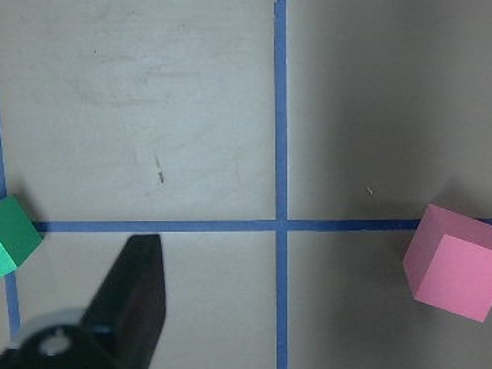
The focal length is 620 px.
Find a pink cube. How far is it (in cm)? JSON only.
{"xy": [458, 261], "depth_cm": 47.0}
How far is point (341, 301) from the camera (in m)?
0.542
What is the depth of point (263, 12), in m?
0.490
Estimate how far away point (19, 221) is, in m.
0.511
